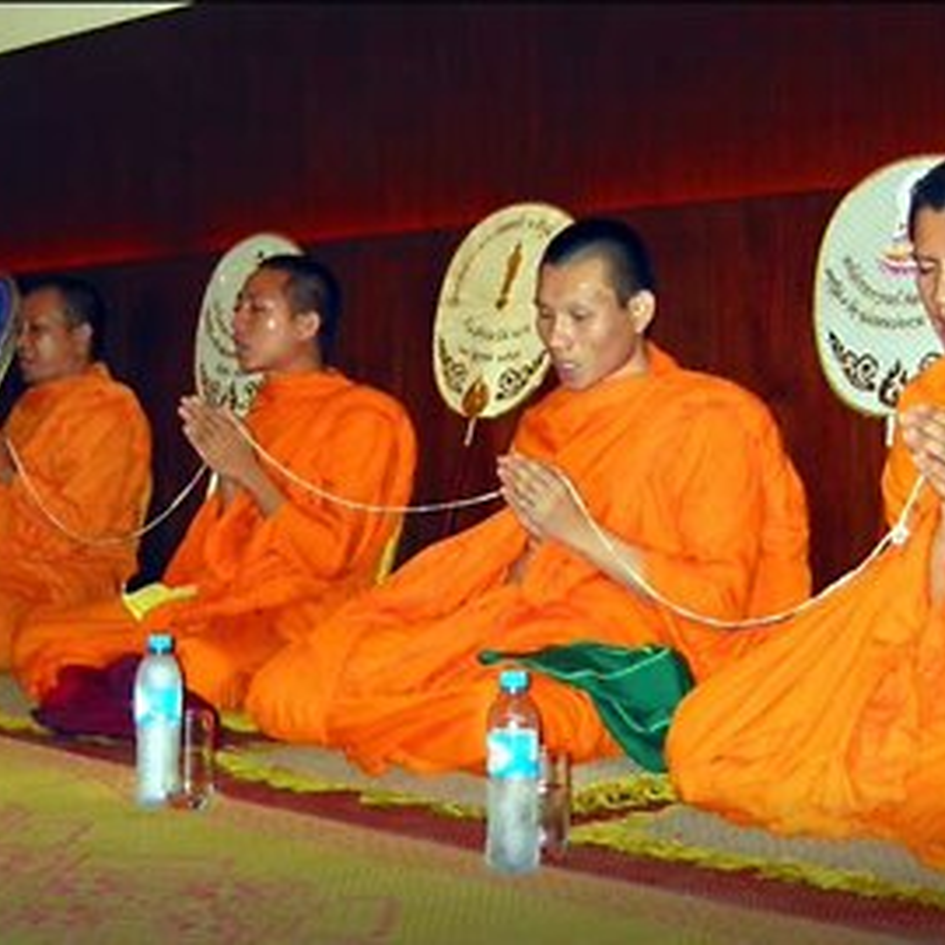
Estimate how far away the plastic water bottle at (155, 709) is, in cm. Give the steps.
Edges: (154, 633), (160, 807)
Physical size ≈ 34.1 cm
Size in the image = sqrt((160 - 154)^2 + (807 - 633)^2) = 174 px
Focal length ≈ 1850 px
Depth = focal length * physical size / size in the image = 1850 * 34.1 / 174 = 362.6 cm
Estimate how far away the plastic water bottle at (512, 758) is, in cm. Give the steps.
Edges: (517, 668), (514, 873)
Physical size ≈ 34.4 cm
Size in the image = sqrt((517 - 514)^2 + (873 - 668)^2) = 205 px
Depth = focal length * physical size / size in the image = 1850 * 34.4 / 205 = 310.4 cm
